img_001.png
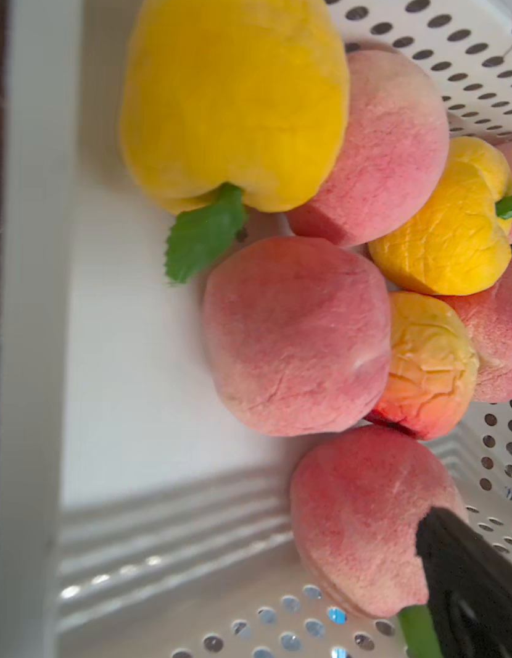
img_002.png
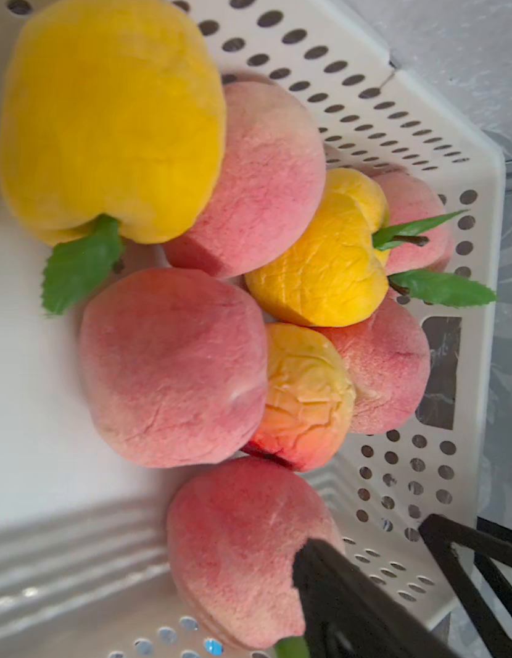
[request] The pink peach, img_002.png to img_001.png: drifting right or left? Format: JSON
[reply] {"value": "right"}
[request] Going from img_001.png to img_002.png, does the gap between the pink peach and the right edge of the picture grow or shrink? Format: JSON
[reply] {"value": "grow"}
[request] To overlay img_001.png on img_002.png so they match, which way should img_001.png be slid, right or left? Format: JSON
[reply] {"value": "left"}
